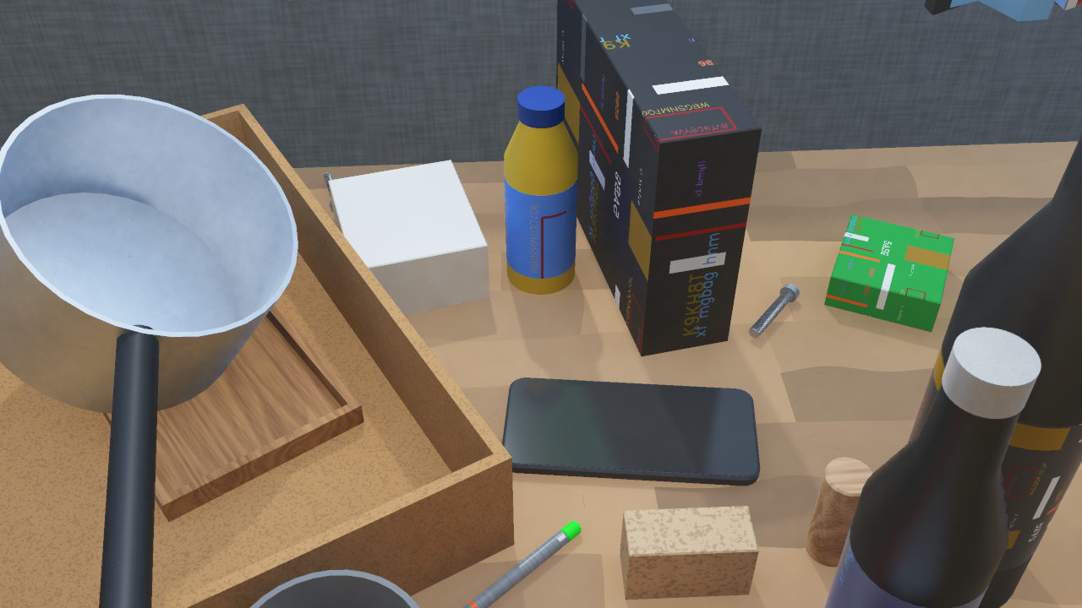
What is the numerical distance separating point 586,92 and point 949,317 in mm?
294

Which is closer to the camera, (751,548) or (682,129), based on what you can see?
(751,548)

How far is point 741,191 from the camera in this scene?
2.104 feet

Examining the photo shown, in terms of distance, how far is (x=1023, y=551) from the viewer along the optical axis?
0.54 meters

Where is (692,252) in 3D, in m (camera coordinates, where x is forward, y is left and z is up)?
(0.664, -0.093, 0.031)

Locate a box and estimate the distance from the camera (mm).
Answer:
[657,167], 615 mm

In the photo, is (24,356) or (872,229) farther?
(872,229)

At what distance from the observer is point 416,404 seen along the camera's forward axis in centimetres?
65.4

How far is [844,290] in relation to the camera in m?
0.74

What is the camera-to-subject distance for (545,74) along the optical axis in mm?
1095

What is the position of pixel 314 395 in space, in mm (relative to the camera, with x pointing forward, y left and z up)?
(681, 143, -58)

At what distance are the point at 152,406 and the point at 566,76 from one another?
1.274 ft

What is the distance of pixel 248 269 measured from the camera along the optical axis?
714mm

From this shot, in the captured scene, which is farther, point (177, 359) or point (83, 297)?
point (83, 297)

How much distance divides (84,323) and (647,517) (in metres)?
0.31

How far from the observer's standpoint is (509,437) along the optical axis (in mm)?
652

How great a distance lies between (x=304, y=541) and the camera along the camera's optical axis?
51.6cm

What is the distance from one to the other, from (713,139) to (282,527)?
0.33 metres

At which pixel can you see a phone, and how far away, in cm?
(631,431), 65.6 cm
